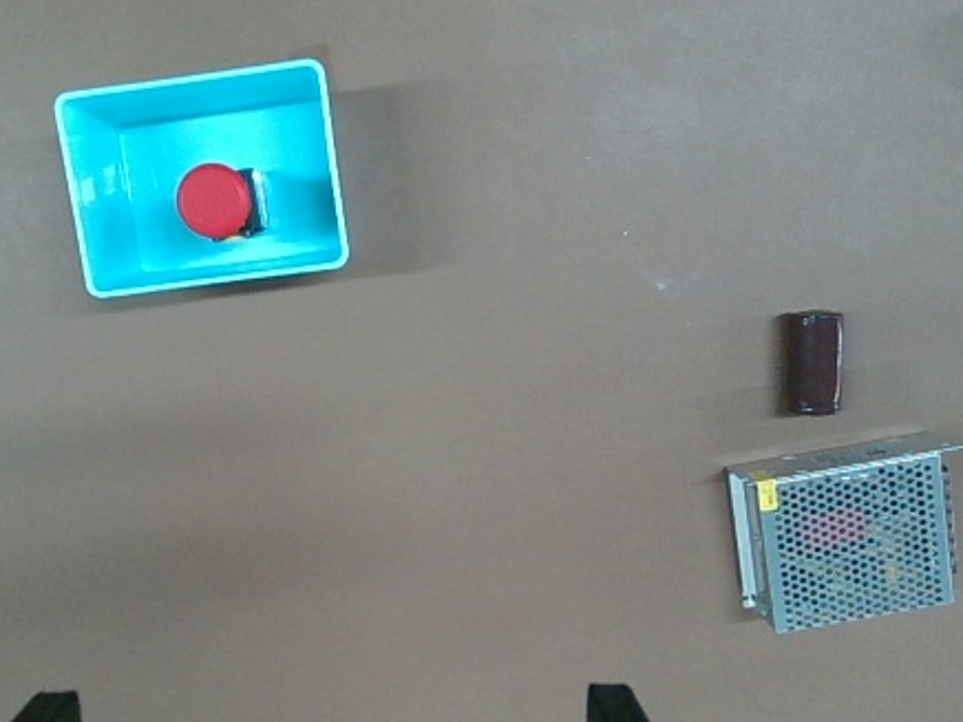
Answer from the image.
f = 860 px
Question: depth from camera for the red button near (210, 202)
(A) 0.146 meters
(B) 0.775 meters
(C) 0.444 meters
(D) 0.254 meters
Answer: (C) 0.444 meters

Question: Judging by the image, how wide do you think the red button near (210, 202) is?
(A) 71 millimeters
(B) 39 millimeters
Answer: (B) 39 millimeters

